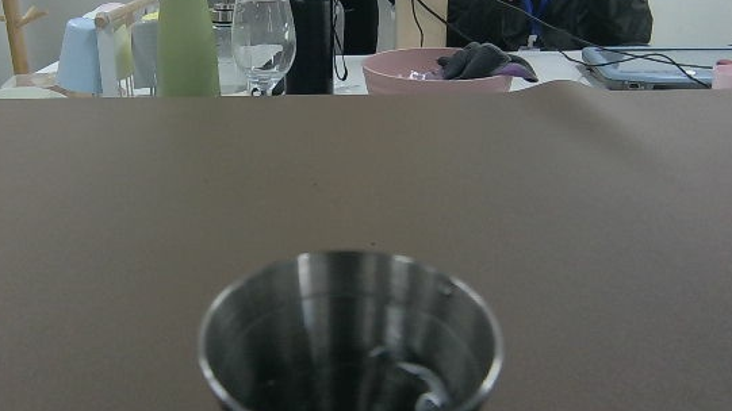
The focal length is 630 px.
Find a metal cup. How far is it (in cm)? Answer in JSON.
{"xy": [333, 346], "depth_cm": 12.2}
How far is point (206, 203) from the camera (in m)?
0.417
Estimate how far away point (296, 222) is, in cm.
38.9
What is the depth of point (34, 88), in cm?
84.5
